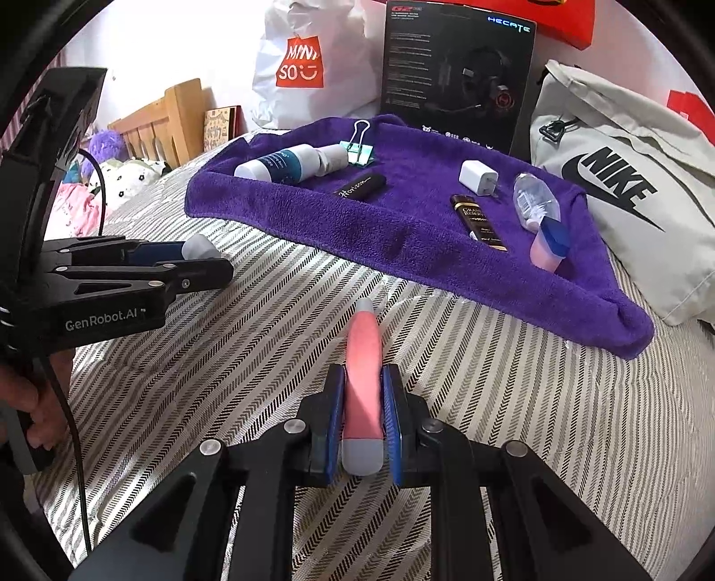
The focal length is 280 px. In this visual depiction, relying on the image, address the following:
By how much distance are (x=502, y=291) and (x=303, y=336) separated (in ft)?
0.361

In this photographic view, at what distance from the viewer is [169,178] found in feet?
0.952

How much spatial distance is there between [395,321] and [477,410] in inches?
2.49

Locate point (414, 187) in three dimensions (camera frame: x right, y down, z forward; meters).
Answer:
(0.048, -0.109, 0.238)

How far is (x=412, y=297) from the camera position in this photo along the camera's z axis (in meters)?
0.157

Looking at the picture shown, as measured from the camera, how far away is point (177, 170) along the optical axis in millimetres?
310

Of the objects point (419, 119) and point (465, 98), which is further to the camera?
point (419, 119)

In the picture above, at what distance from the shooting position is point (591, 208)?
8.26 inches

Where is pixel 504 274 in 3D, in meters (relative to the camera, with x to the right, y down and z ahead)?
(0.074, -0.016, 0.130)

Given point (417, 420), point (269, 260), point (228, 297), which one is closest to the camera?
point (417, 420)

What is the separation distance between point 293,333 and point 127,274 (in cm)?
9.1

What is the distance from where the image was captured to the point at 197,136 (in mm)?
631

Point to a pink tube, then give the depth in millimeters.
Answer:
(364, 357), 118 millimeters

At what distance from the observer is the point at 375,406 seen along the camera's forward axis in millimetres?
105

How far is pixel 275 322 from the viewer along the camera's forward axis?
0.143m

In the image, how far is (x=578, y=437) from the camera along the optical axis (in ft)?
0.326

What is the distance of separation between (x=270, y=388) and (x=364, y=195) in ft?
0.533

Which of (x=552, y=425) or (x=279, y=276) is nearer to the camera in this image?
(x=552, y=425)
